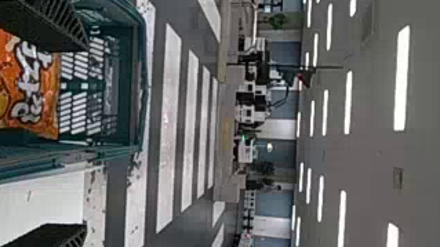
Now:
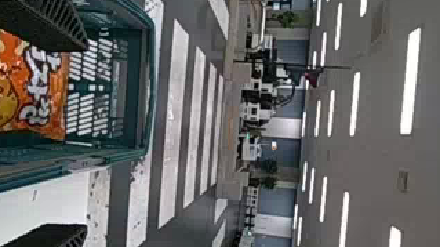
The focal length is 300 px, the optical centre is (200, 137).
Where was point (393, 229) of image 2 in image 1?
[391, 226]
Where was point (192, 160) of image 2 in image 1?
[188, 164]
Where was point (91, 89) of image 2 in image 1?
[84, 87]
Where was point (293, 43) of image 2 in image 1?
[285, 45]
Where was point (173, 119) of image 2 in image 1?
[168, 122]
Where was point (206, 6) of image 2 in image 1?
[198, 10]
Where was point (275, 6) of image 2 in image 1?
[266, 8]
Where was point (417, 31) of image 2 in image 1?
[406, 29]
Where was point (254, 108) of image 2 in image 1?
[249, 110]
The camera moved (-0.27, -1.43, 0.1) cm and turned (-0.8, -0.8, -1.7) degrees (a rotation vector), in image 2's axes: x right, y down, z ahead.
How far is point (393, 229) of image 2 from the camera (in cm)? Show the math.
In image 1: (391, 226)
Lens distortion: small
With the camera's turn undone = (391, 226) rotated by (0.8, 0.8, 1.7) degrees = (393, 228)
Parallax in y = 228 - 229 = -1 px, too small to triangulate
Estimated depth ≈ 365.1 cm
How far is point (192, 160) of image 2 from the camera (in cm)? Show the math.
In image 1: (188, 164)
Lens distortion: small
With the camera's turn undone = (188, 164) rotated by (0.8, 0.8, 1.7) degrees = (191, 159)
Parallax in x = 191 - 192 = -1 px, too small to triangulate
Estimated depth ≈ 427.5 cm
